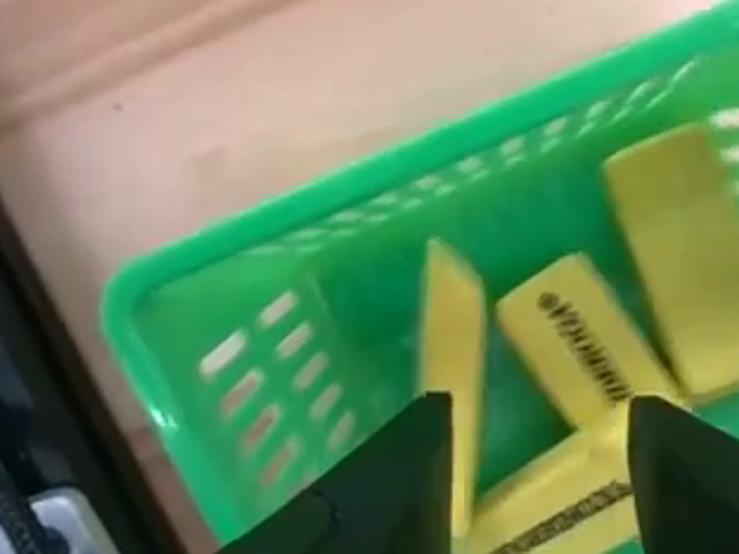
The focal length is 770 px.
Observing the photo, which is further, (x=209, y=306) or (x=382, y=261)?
(x=382, y=261)

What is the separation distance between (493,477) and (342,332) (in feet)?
0.154

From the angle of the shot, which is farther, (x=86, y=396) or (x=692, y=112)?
(x=86, y=396)

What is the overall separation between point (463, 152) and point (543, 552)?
0.094 m

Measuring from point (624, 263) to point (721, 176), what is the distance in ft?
0.087

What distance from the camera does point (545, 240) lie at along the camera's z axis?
0.159m

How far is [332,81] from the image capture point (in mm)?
161

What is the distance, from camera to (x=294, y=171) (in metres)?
0.166

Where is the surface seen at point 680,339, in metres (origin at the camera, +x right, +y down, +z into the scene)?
(0.065, 0.013, 0.152)

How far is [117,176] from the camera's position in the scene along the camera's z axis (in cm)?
17.1

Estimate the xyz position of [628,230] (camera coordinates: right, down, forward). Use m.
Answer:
(0.053, -0.009, 0.150)

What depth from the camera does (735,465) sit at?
77 millimetres

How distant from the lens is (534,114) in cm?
10.4

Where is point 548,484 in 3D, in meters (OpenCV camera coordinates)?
(0.037, 0.042, 0.152)

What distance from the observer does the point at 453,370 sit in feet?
0.477

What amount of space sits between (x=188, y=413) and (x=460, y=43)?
0.294ft

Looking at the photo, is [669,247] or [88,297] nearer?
[669,247]

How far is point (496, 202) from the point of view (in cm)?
16.0

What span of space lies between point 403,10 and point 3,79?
0.277 feet

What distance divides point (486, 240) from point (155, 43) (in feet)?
0.259

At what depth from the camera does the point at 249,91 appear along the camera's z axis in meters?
0.164
